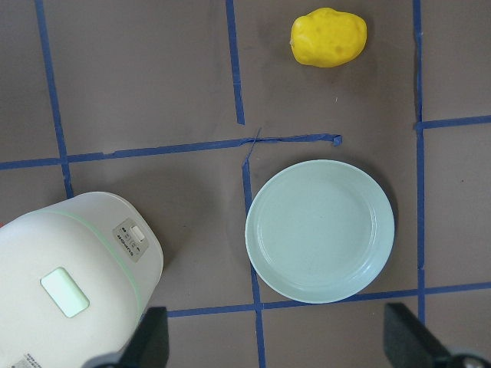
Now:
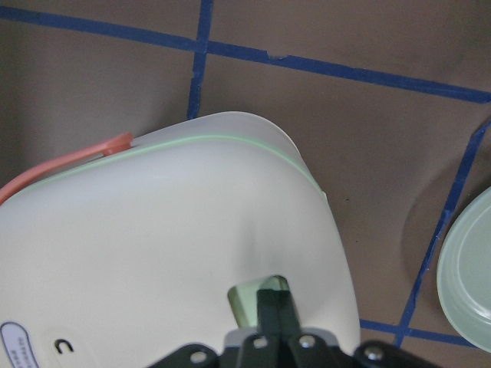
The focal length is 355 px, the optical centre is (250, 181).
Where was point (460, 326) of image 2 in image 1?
[285, 291]
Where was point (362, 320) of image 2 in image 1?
[228, 306]
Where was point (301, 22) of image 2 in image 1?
[116, 131]
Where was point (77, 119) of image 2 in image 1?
[2, 223]
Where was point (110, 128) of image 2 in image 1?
hidden
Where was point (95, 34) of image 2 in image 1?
[1, 170]
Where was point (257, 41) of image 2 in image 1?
[95, 148]
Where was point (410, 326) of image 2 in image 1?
[261, 302]
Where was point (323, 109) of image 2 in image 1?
[147, 175]
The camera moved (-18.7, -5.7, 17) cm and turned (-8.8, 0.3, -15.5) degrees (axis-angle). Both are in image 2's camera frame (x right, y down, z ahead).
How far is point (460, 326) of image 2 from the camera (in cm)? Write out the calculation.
Same point in image 1: (285, 291)
Lens distortion: small
With the camera's turn undone = (285, 291) rotated by (8.8, -0.3, 15.5) degrees = (260, 239)
Disparity in x = 260 - 460 = -200 px
Pixels from centre = 260 - 250 = 10 px
Depth = (focal length * move right - pixels from centre * move ahead) / disparity = (355 * (-18.7) - 10 * 17) / (-200) = (-6638.5 - 170) / (-200) = -6808.5 / (-200) = 34.0 cm
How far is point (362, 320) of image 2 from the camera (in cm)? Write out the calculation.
Same point in image 1: (228, 306)
Lens distortion: small
With the camera's turn undone = (228, 306) rotated by (8.8, -0.3, 15.5) degrees = (203, 238)
Disparity in x = 203 - 362 = -159 px
Pixels from centre = 203 - 250 = -47 px
Depth = (focal length * move right - pixels from centre * move ahead) / disparity = (355 * (-18.7) - (-47) * 17) / (-159) = (-6638.5 - (-799)) / (-159) = -5839.5 / (-159) = 36.7 cm
